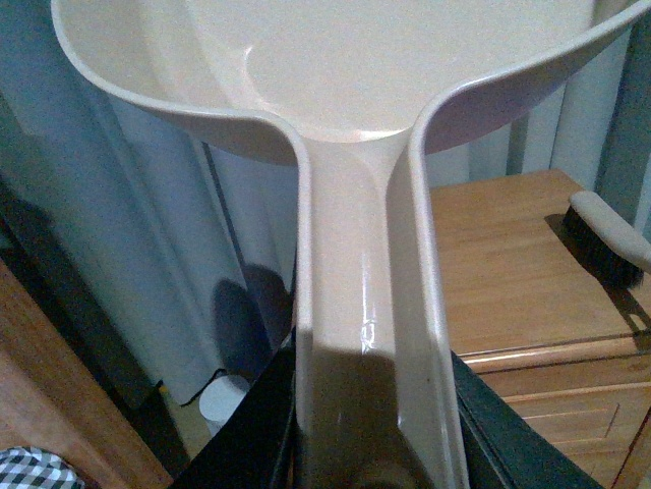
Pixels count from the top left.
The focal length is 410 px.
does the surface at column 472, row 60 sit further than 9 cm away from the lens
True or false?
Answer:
True.
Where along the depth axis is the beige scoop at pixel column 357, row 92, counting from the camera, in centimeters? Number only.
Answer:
17.7
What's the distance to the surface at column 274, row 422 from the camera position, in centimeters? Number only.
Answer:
6.8
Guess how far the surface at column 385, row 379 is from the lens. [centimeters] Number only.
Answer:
8.8
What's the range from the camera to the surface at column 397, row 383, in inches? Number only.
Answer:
3.4
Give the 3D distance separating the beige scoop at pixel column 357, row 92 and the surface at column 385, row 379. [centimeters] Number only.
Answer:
13.2
